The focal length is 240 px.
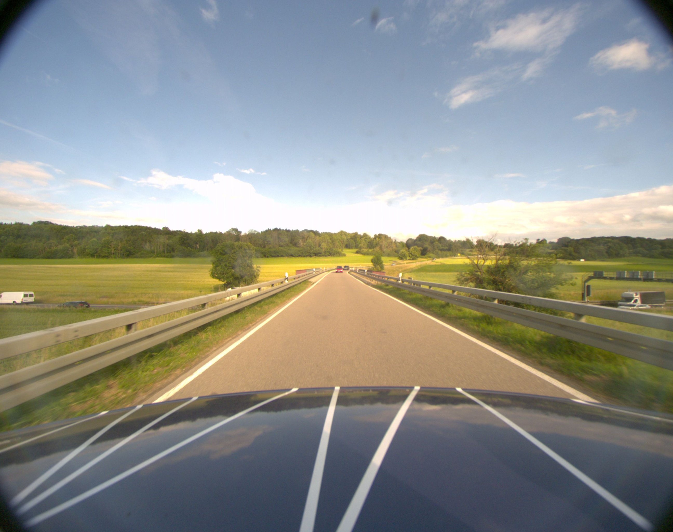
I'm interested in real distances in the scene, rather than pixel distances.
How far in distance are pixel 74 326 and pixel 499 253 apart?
44.7 m

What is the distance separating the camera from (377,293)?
18.4 meters

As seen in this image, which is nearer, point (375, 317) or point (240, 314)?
point (240, 314)

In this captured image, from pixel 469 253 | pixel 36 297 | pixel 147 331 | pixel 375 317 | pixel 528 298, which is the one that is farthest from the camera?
pixel 36 297

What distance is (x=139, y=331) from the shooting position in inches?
145

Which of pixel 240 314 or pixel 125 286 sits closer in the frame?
pixel 240 314

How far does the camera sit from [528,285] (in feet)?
50.3

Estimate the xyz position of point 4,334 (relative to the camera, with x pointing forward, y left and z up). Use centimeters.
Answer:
(2416, 3413, -672)

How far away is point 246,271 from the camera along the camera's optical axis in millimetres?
55199

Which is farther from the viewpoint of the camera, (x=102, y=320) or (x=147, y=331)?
(x=102, y=320)

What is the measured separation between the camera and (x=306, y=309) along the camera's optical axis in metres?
9.49

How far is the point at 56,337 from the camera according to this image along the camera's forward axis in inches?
913

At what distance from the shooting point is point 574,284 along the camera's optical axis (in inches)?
624

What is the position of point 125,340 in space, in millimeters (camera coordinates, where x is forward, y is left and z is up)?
(3493, 3139, -1065)

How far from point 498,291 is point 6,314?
62064 millimetres

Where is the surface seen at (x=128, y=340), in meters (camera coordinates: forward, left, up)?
(3.51, 3.11, -1.06)

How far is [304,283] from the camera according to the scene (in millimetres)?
20765

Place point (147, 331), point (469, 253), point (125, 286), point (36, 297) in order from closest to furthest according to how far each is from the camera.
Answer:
point (147, 331) → point (469, 253) → point (36, 297) → point (125, 286)

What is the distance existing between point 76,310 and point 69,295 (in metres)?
28.6

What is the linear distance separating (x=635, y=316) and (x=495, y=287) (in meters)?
29.2

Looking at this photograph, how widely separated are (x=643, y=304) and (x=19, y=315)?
10317 centimetres

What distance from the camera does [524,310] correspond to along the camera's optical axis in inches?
608

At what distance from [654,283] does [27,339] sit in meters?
84.2
